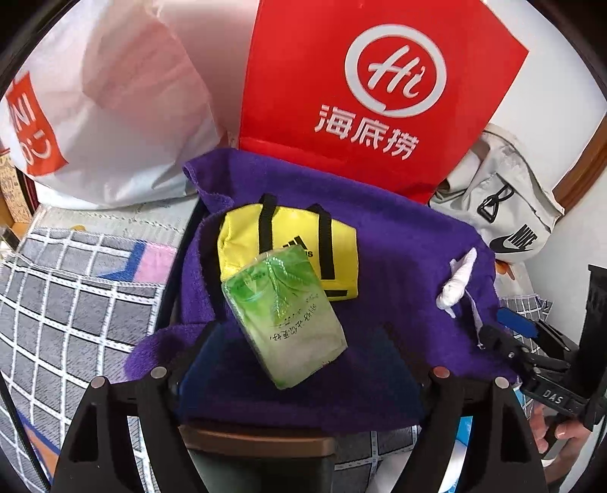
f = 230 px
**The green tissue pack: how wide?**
The physical width of the green tissue pack comes out to 5.2 centimetres.

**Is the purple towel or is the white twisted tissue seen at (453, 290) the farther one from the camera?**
Of the two, the purple towel and the white twisted tissue seen at (453, 290), the farther is the purple towel.

